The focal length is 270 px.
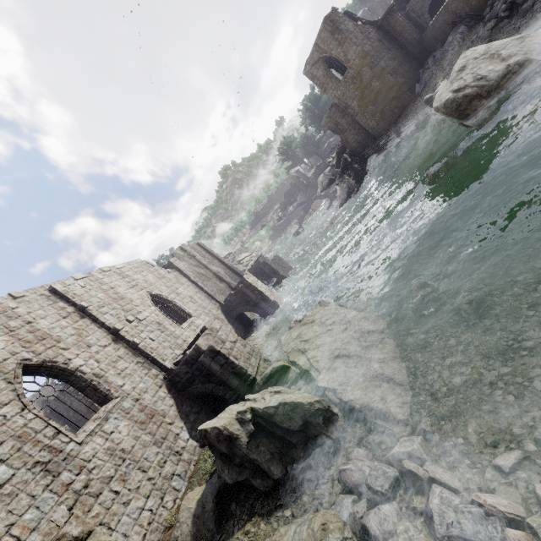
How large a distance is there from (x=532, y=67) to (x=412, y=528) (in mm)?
17258

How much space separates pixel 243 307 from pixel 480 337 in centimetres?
1683

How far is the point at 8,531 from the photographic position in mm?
6055

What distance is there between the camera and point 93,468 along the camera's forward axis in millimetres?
8008

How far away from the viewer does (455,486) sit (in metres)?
4.46

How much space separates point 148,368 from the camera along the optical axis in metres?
12.2

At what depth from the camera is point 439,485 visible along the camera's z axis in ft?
15.0

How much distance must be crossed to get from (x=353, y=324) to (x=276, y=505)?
5.77 m

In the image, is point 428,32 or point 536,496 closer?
point 536,496

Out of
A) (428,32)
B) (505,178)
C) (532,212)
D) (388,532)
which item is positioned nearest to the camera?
(388,532)

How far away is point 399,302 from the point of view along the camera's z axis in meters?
10.1

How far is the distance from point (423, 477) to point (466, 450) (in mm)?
947

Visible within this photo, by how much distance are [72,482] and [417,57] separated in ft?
125

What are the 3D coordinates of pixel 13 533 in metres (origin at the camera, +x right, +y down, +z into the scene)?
(-5.77, 5.91, 6.07)

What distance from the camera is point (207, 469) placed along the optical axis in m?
9.31

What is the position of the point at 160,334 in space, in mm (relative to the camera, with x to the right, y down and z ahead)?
(-5952, 3443, 14594)

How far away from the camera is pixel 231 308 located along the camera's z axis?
71.7ft

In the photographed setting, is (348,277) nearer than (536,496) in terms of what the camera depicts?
No

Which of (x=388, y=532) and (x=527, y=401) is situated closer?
(x=388, y=532)

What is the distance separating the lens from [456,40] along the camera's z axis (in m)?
20.9

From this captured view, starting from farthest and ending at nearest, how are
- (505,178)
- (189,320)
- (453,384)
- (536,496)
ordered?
(189,320)
(505,178)
(453,384)
(536,496)

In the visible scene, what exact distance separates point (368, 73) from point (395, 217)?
1866 cm

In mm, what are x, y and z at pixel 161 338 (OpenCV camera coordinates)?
(-5811, 3612, 14359)
